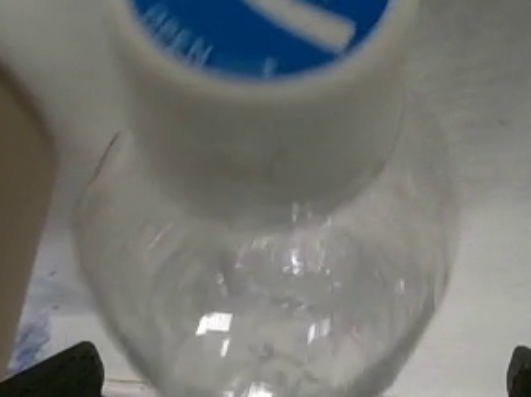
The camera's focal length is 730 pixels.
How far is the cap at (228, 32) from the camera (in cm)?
6.5
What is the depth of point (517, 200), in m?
0.169
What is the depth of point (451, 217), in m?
0.182
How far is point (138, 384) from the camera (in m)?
0.538
